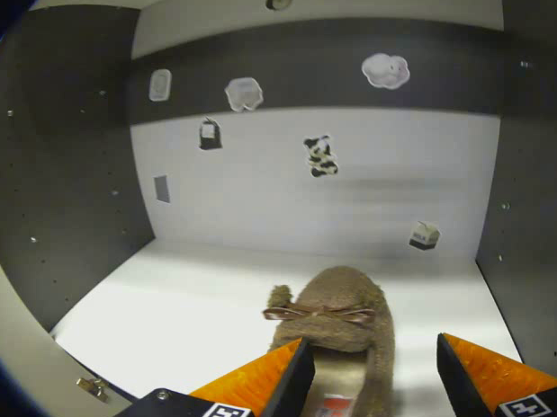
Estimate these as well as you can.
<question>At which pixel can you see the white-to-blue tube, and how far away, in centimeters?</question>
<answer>not in frame</answer>
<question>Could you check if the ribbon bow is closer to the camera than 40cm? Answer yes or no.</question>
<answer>yes</answer>
